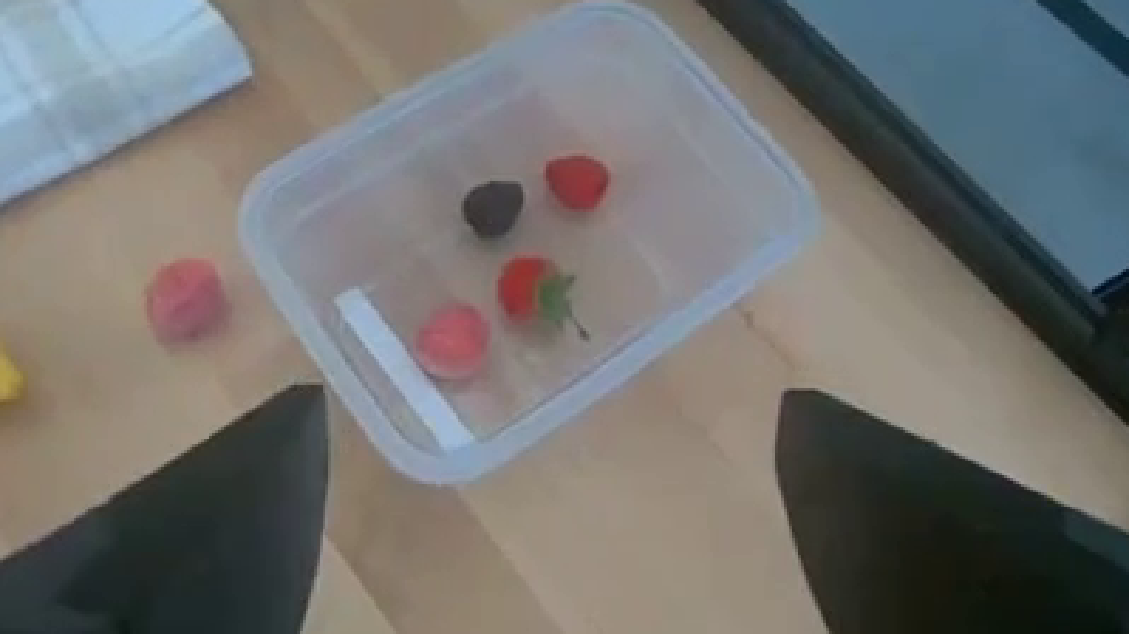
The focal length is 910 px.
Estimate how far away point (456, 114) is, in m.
0.335
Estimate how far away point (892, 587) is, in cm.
8.3
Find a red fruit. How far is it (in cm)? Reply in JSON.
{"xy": [454, 335], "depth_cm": 36.5}
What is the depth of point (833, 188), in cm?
42.0
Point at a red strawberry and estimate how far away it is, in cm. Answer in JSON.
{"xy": [578, 179], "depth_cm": 39.1}
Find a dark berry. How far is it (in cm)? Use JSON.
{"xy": [496, 196], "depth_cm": 38.3}
